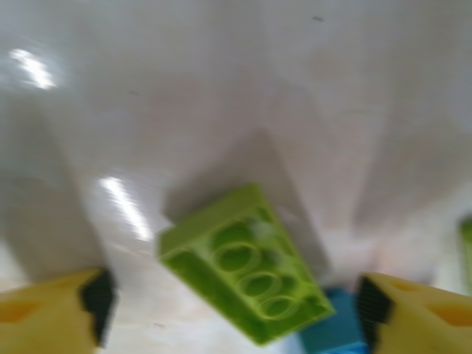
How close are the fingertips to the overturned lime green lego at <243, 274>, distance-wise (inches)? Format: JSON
{"answer_in": 0.3}
